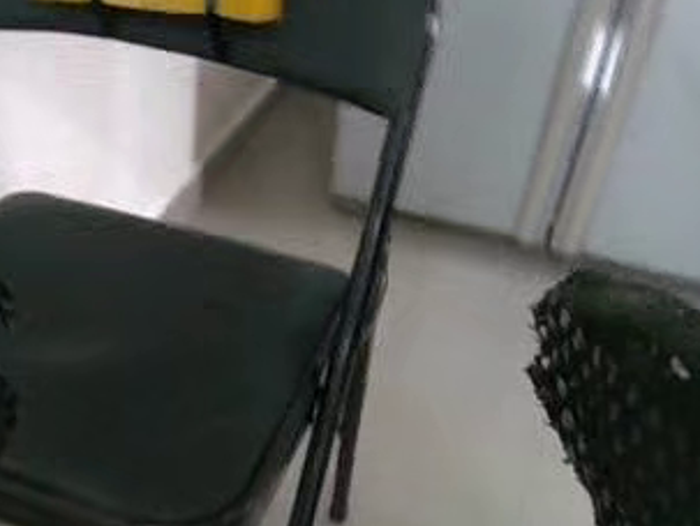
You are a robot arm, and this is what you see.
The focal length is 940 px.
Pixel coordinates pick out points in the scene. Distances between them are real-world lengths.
The point at 520,224 and the point at 608,444 sit about 51.5 in from each other.
The picture puts the point at 520,224 at a depth of 54.4 in.
In this image, the depth of the point at 666,474 is roughly 3.3 in.
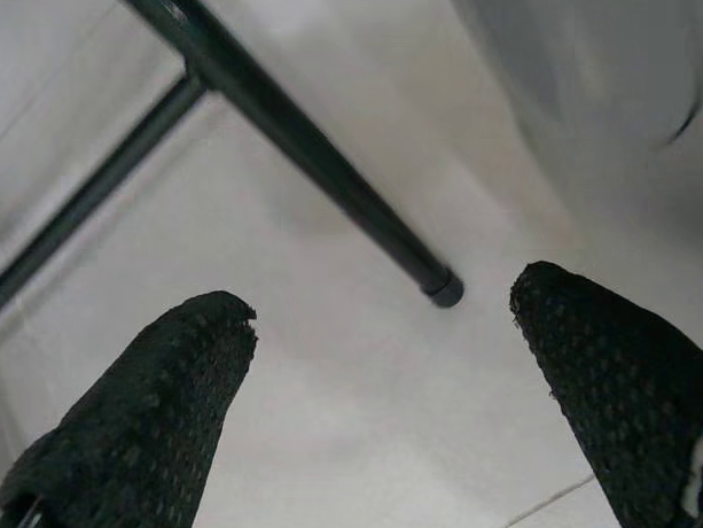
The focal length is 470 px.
The point at 657,519 and the point at 168,410 sit about 2.7 in from each other.
The picture puts the point at 146,478 at a depth of 2.4 in.
In this image, the depth of the point at 657,519 is roughly 2.4 in.
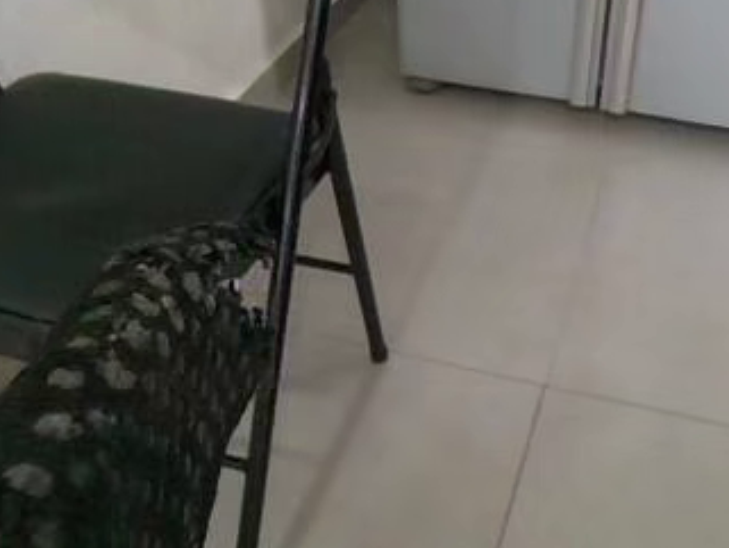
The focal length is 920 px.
The point at 466,399 and the point at 278,226 sit about 14.3 in from each other.
The picture puts the point at 278,226 at a depth of 29.9 in.
In this image, the depth of the point at 655,87 is roughly 52.1 in.
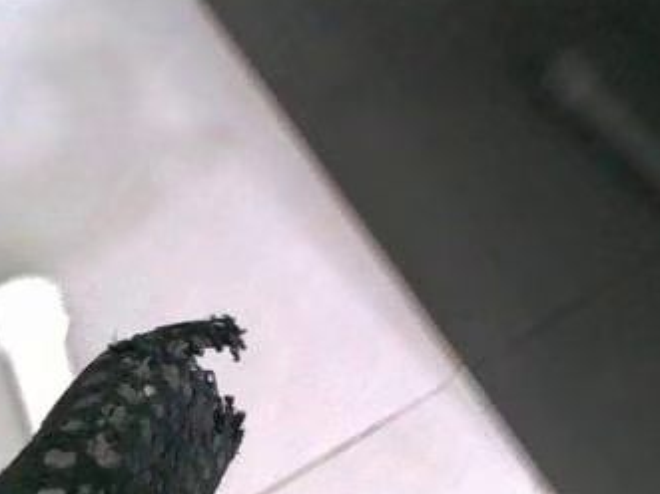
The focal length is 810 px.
The point at 459,373 and the point at 68,255 sit about 12.5 in from each other.
The picture puts the point at 32,453 at a depth of 2.8 in.
In this image, the depth of the point at 343,253 is roughly 26.9 in.
